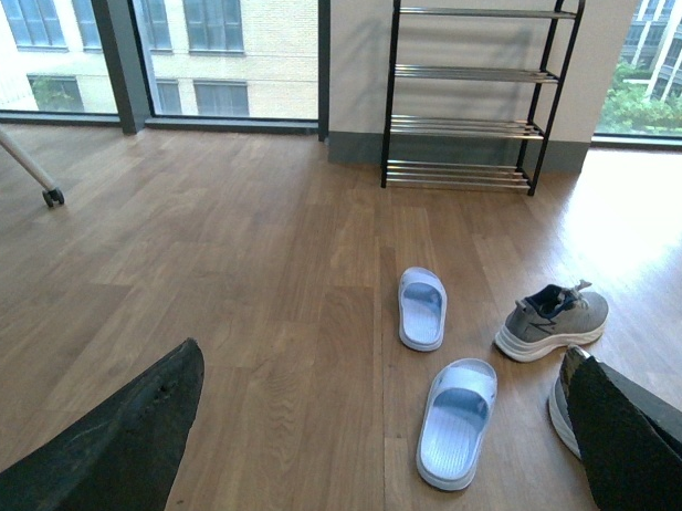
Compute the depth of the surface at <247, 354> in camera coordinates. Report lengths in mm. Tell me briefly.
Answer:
About 795mm from the camera.
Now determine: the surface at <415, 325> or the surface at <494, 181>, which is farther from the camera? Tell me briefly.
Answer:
The surface at <494, 181>.
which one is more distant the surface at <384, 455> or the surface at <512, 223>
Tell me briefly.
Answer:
The surface at <512, 223> is the farther one.
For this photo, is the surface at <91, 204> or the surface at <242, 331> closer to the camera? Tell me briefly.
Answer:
The surface at <242, 331>, it seems.
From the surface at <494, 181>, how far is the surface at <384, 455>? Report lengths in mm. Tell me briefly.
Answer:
Approximately 1108mm.
